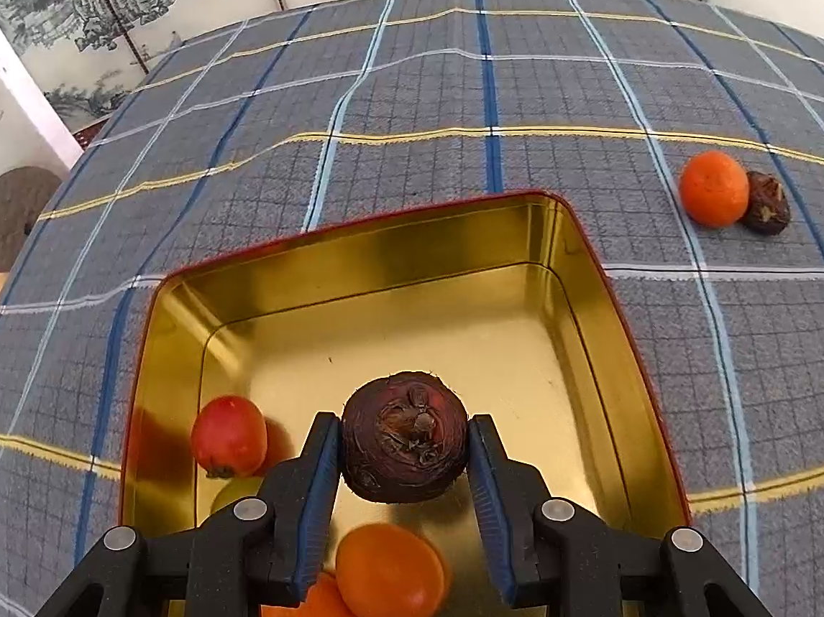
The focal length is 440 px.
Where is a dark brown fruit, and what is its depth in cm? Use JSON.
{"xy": [403, 437], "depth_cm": 10.0}
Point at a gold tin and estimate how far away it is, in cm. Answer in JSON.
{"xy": [551, 234], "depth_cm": 16.7}
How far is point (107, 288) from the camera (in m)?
0.247
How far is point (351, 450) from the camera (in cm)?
10.3
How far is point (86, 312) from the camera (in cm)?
23.9
